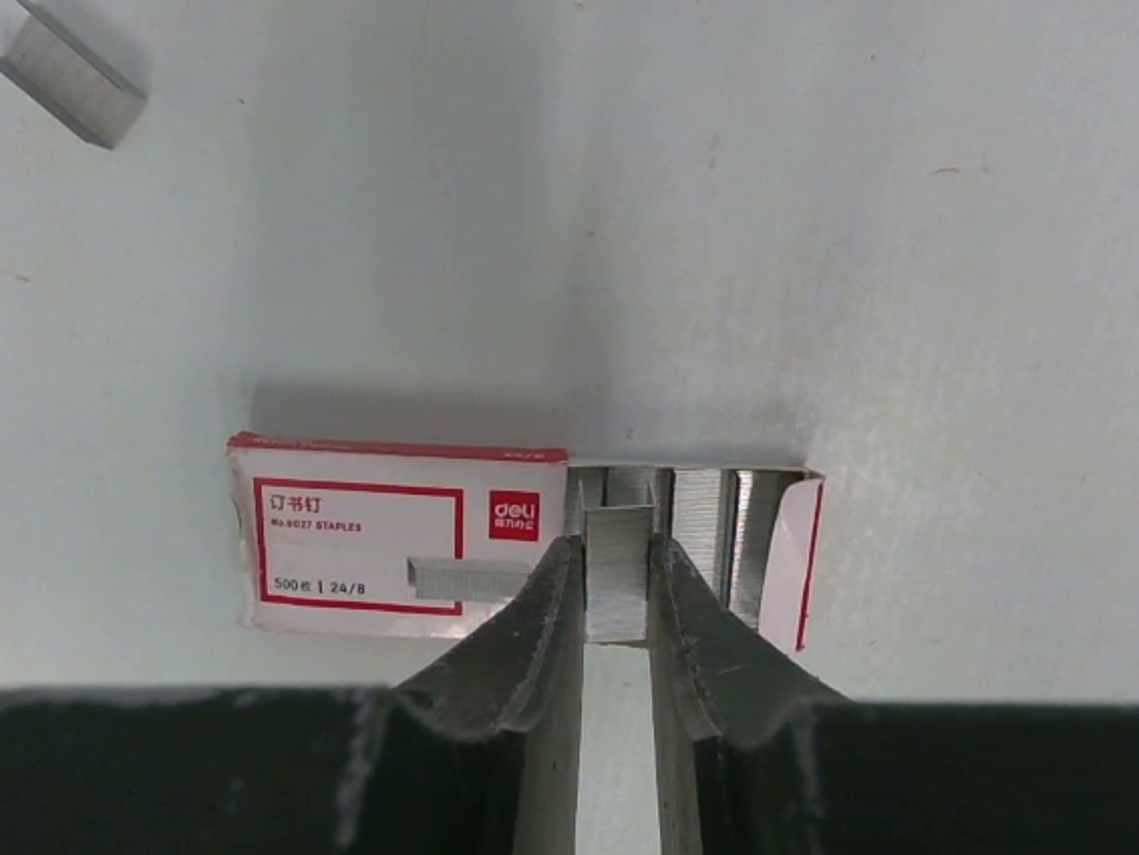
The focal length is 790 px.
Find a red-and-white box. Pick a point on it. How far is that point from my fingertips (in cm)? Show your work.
Where the fingertips would meet: pixel (618, 560), depth ≈ 14.9 cm
Red-and-white box: pixel (367, 536), depth ≈ 15.8 cm
Ahead = object depth − fingertip depth = 15.8 − 14.9 = 0.9 cm
Right of the fingertips ≈ -5.1 cm
Down from the fingertips ≈ -0.4 cm
Total distance = √(ahead² + right² + down²) = √(0.9² + (-5.1)² + (-0.4)²) = 5.2 cm
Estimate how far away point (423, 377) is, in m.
0.162
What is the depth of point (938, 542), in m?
0.170
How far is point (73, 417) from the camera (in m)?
0.164
